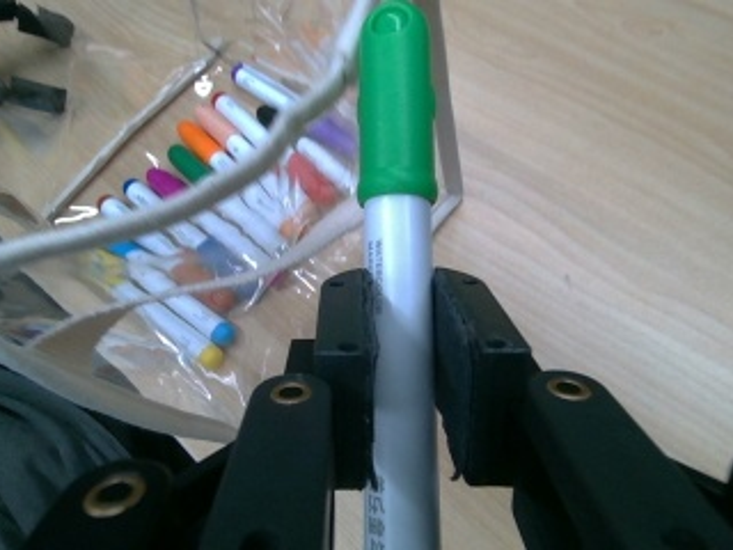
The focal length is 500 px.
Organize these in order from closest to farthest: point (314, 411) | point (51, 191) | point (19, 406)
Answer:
point (314, 411)
point (19, 406)
point (51, 191)

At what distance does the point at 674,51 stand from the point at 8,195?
494mm

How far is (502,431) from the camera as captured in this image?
7.5 cm

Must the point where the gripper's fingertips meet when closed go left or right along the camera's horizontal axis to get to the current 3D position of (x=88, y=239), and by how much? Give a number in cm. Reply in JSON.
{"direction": "left", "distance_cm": 6.6}

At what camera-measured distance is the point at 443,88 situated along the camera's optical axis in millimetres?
235

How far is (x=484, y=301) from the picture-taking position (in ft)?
0.29

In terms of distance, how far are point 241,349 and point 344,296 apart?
0.23 m

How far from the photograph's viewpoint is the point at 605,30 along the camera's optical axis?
36.3 centimetres

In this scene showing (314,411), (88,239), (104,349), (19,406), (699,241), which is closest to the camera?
(314,411)

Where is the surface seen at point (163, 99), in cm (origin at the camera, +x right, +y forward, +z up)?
(-15.9, 38.7, 13.8)

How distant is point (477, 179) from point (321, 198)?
10.3 cm

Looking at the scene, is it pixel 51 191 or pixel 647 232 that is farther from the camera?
pixel 51 191

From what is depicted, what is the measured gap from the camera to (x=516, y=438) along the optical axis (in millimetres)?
75

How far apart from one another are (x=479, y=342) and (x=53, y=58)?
507mm

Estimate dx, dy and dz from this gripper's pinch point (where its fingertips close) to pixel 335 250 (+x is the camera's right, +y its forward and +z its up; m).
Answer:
(-0.026, 0.208, 0.022)

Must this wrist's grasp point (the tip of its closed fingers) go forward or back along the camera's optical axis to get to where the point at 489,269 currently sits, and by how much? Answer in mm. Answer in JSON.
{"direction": "forward", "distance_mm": 191}

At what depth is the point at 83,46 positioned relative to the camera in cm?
43.4

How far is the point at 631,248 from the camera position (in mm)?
297

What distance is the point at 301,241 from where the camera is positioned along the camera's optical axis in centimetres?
32.4

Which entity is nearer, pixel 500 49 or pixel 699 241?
pixel 699 241

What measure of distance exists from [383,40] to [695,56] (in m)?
0.34

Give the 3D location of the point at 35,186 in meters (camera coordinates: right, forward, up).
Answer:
(-0.255, 0.376, 0.068)

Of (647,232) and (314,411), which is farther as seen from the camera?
(647,232)

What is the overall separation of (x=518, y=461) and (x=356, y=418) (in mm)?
25

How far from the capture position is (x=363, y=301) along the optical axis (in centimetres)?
8.9

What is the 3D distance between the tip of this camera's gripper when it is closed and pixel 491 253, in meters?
0.21

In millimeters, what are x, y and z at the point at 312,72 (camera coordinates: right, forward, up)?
(-41, 382, 156)
